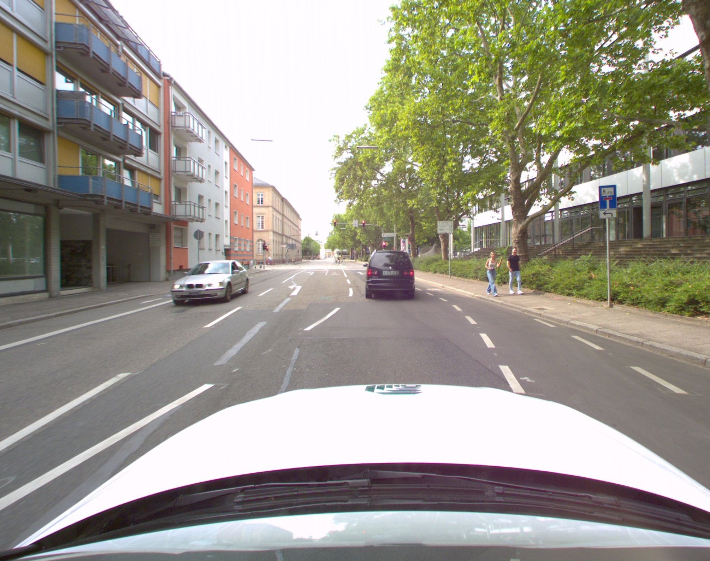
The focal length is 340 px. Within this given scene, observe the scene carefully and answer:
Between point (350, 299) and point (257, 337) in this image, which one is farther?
point (350, 299)

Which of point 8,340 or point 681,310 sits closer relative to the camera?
point 681,310

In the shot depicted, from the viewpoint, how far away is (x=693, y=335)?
5.59 m

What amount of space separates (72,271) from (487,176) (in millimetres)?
18982

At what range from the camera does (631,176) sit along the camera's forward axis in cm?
2119

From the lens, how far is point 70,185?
1356 centimetres

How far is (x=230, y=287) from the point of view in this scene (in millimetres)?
12420

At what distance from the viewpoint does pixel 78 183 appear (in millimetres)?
13592

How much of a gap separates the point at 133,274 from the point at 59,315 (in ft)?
38.7

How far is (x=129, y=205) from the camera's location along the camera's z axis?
51.7 feet

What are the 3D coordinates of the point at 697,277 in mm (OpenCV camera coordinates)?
(8151, -57, 7359)

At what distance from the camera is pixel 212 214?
29.7 metres

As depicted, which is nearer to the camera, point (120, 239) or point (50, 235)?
point (50, 235)

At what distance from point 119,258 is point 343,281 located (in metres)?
13.0

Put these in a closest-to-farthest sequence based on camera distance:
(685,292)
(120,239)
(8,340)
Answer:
(685,292) → (8,340) → (120,239)

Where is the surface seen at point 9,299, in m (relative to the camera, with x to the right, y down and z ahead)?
(-10.76, 0.52, 12.05)

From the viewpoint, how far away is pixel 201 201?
27.5 m

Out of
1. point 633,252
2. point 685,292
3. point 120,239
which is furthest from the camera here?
point 120,239

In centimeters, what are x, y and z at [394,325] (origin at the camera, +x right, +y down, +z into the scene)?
(90, 96, 750)

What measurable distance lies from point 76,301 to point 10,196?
374 cm

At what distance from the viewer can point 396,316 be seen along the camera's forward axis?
8.57 m

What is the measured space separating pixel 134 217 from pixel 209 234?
35.4ft

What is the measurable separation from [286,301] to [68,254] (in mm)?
10886
